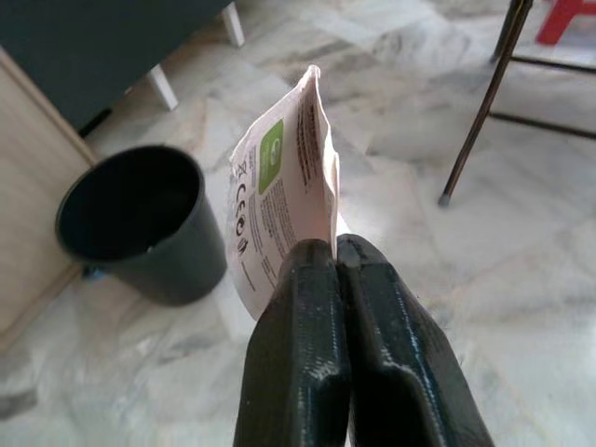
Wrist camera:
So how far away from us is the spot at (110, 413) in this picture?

Close to 80.0 cm.

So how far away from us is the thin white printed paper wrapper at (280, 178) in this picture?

Close to 13.3 cm.

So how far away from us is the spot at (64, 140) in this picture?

Close to 82.4 cm.

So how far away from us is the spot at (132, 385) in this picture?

Close to 82.5 cm.

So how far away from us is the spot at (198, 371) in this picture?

Close to 82.5 cm.

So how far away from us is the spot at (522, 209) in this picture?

Close to 93.5 cm.

